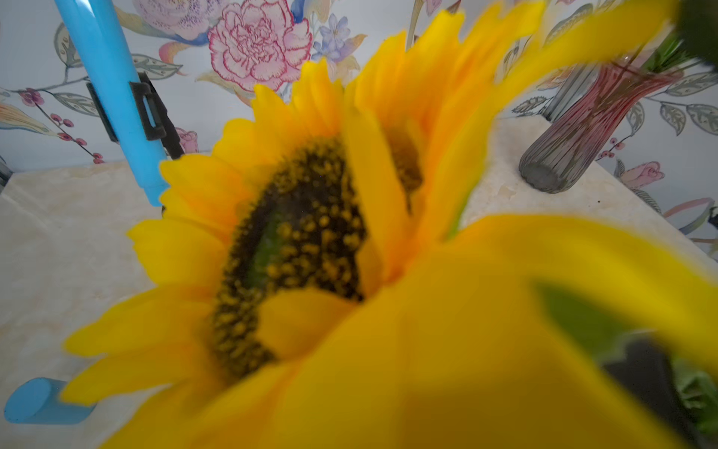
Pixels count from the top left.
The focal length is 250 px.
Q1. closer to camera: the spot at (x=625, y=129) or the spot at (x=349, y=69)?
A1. spot at (x=349, y=69)

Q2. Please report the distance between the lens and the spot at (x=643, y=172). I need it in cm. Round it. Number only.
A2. 58

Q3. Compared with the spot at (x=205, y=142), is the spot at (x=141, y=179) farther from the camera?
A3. Nope

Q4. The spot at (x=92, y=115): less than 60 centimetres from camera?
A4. Yep

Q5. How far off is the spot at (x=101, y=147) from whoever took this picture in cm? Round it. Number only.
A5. 43

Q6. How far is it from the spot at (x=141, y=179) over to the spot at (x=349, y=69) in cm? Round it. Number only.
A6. 37

